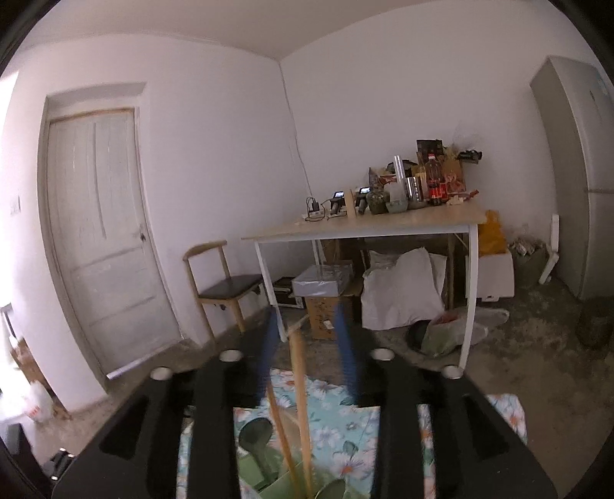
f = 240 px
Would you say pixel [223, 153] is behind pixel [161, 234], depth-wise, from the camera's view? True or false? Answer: True.
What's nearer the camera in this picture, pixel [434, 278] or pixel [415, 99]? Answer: Pixel [434, 278].
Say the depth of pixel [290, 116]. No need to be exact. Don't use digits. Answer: Two hundred thirty-eight centimetres.
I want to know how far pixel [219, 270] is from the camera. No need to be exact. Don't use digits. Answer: One hundred seventy-one centimetres.
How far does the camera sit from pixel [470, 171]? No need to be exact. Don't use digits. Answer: One hundred forty-six centimetres.
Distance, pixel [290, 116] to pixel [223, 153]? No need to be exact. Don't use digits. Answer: One hundred eight centimetres.
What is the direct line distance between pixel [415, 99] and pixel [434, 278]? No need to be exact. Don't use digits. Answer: One hundred fifty-two centimetres.
